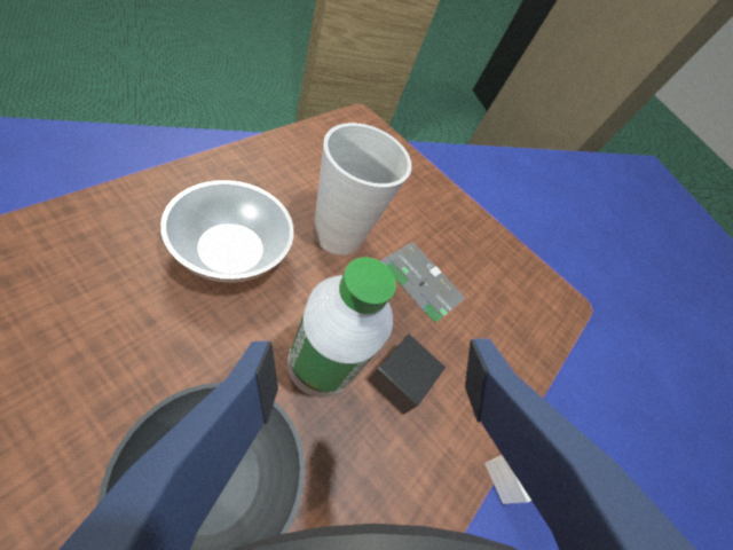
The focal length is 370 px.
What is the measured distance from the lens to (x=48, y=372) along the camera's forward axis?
24.9 cm

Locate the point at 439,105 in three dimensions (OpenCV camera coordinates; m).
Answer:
(0.478, -1.109, 2.410)

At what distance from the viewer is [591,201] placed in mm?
592

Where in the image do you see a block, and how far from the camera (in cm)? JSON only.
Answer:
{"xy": [407, 374], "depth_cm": 29.4}

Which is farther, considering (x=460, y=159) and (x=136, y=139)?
(x=460, y=159)

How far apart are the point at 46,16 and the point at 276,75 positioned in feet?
3.508

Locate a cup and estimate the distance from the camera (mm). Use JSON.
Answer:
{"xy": [349, 195], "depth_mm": 297}

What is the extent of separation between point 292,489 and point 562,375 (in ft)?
0.972

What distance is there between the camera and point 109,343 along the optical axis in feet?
0.885

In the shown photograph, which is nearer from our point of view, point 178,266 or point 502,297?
point 178,266

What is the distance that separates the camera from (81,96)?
1.543 m

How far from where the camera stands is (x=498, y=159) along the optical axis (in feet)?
1.887

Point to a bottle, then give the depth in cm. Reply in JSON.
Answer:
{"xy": [343, 328], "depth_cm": 21.2}

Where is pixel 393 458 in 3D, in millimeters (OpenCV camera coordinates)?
(21, 143, 286)

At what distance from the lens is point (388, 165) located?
0.339m

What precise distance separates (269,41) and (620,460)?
8.463ft

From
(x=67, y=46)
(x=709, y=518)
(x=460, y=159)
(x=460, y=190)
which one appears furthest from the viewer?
(x=67, y=46)

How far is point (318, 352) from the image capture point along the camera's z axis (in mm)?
229

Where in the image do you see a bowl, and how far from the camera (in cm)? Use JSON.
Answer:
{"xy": [227, 230], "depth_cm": 34.7}

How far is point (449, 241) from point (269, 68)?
6.821 ft

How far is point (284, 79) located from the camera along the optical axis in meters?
2.048

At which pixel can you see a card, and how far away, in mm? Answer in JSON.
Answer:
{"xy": [423, 281], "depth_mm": 391}
